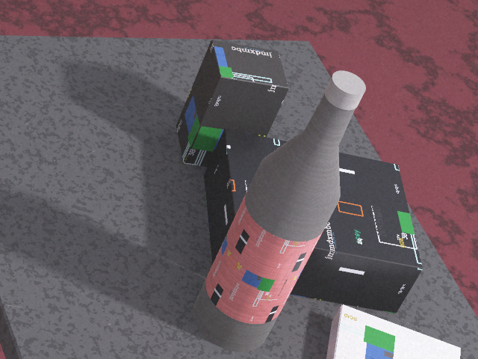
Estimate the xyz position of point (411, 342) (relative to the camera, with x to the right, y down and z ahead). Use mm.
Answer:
(167, 157, 1451)

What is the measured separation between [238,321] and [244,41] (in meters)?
0.49

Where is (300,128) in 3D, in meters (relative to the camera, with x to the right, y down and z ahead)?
(0.069, -0.057, 1.686)

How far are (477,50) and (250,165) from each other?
238.6 cm

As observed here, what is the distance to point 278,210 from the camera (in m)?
1.29

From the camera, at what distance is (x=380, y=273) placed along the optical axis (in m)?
1.47

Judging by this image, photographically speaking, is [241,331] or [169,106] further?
[169,106]

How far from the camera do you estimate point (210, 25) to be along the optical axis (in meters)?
3.47

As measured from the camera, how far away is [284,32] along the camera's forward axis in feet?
11.66

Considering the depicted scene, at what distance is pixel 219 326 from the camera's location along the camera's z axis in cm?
138.5

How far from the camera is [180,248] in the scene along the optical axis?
1.48 meters

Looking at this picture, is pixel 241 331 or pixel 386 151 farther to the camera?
pixel 386 151

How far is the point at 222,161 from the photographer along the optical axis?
4.958ft

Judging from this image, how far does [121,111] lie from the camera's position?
160.1cm

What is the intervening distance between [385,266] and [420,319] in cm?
9.0

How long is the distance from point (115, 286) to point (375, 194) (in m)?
0.29

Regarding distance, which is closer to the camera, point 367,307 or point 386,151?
point 367,307

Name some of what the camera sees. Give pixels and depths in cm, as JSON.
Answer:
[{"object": "box", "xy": [230, 98], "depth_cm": 151.8}]
